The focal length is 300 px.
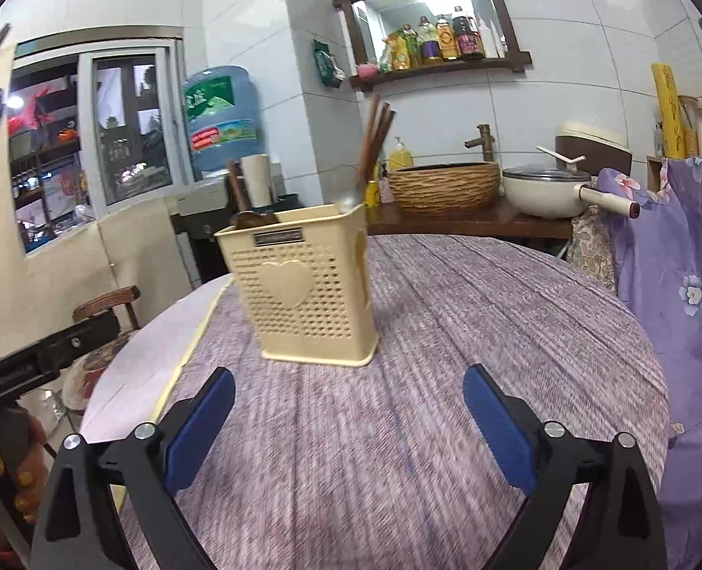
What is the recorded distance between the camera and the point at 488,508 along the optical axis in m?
0.132

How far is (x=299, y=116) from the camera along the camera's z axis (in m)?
0.899

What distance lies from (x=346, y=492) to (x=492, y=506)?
0.322 feet

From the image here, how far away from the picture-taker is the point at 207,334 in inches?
15.90

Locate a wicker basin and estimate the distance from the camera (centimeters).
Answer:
(443, 185), 76.8 centimeters

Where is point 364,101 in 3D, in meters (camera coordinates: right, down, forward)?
(0.061, -0.818, 1.142)

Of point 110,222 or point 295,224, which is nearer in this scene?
point 295,224

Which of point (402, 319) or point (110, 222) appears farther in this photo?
point (110, 222)

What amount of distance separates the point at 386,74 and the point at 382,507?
1287 millimetres

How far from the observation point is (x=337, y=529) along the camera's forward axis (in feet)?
0.459

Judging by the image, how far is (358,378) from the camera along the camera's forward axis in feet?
0.913

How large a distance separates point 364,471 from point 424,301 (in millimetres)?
256

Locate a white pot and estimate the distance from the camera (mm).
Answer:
(545, 190), 600 mm

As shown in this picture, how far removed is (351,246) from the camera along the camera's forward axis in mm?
248

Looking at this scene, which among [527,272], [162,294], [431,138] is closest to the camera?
[527,272]

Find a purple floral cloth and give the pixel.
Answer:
[685,282]

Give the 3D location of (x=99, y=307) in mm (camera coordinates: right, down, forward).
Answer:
(-759, 67, 658)

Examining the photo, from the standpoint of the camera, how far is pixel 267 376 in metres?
0.300

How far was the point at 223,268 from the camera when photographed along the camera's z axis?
1.034m

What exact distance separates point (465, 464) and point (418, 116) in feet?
4.068
